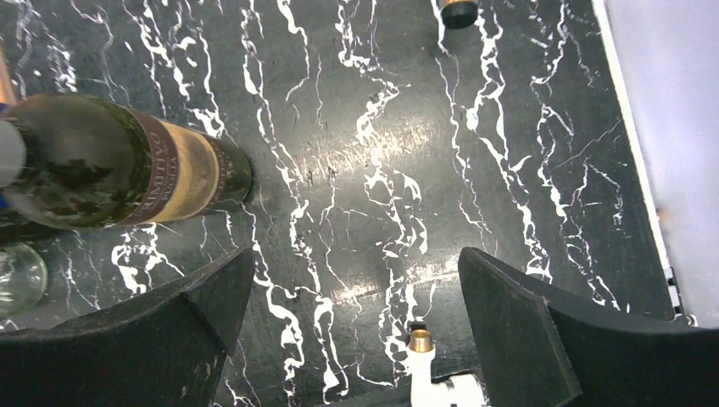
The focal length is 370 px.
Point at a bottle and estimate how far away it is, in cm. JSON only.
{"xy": [106, 167], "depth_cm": 18.0}
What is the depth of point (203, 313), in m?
0.10
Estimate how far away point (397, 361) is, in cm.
37.5
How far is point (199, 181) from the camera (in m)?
0.26
